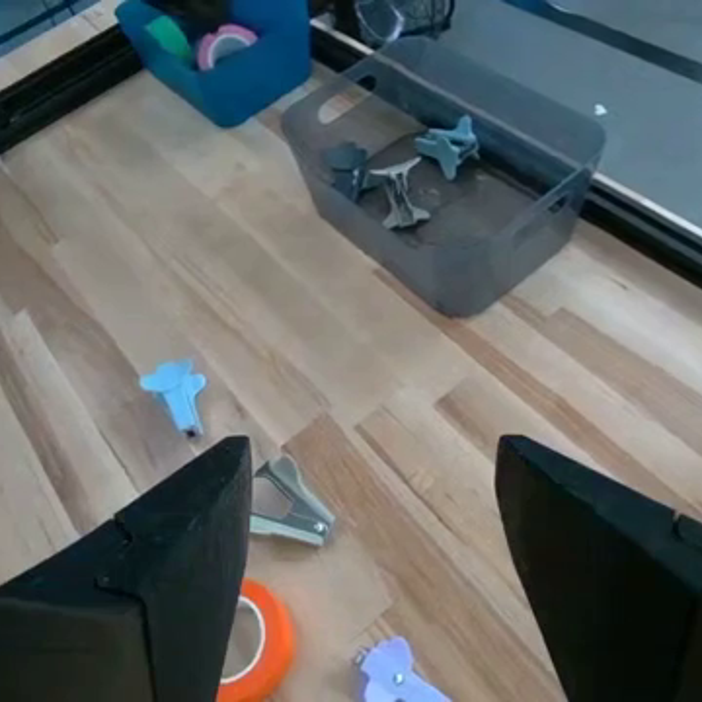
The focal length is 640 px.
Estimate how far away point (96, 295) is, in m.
0.515
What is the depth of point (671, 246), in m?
0.417
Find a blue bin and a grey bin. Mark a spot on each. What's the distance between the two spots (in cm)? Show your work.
Blue bin: pixel (231, 90), depth ≈ 57.1 cm
Grey bin: pixel (404, 77), depth ≈ 50.7 cm
Offset across the image ≈ 14.9 cm
Depth offset = 57.1 - 50.7 = 6.4 cm
Straight-line distance = sqrt(offset across the image^2 + depth offset^2) = sqrt(14.9^2 + 6.4^2) = 16.2 cm
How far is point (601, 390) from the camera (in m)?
0.387
